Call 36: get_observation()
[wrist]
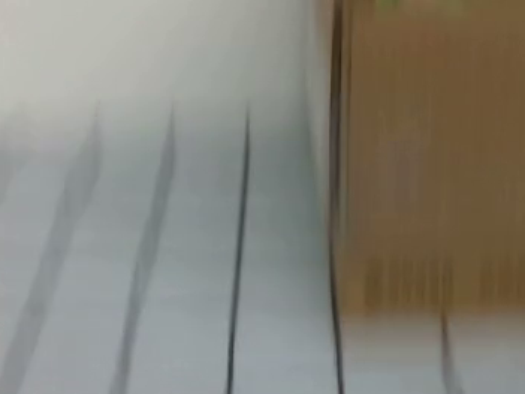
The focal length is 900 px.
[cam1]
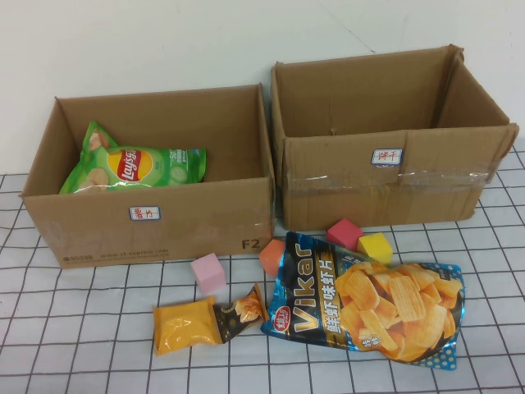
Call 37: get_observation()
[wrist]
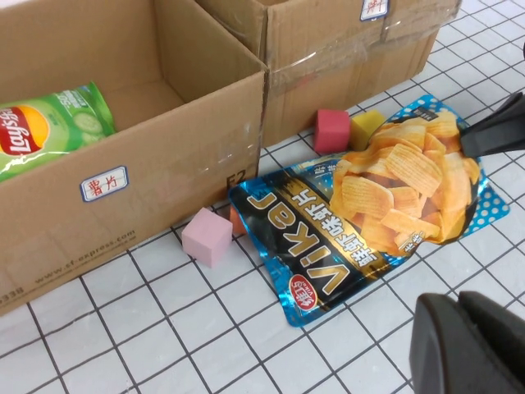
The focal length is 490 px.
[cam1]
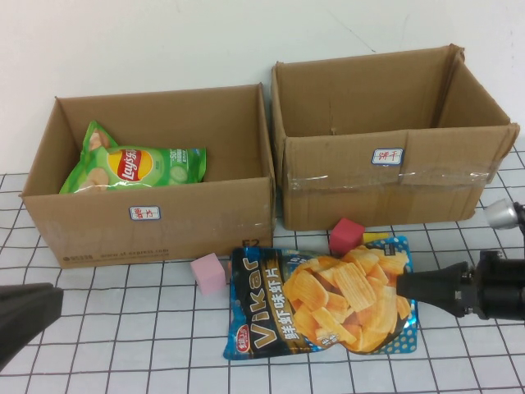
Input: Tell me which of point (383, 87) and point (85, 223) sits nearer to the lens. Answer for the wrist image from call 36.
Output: point (383, 87)
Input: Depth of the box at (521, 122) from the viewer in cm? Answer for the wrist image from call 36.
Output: 36.3 centimeters
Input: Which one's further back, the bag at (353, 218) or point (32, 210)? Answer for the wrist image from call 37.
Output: the bag at (353, 218)
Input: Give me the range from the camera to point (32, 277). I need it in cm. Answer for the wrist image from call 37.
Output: 42.4 centimeters
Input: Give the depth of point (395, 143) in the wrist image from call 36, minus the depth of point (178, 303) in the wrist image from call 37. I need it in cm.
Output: -9.2 centimeters
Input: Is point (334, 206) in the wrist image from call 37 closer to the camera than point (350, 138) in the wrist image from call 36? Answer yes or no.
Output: no
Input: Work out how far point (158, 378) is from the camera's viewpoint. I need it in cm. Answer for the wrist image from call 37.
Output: 41.7 centimeters
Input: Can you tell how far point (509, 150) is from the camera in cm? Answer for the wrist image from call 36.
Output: 36.9 centimeters
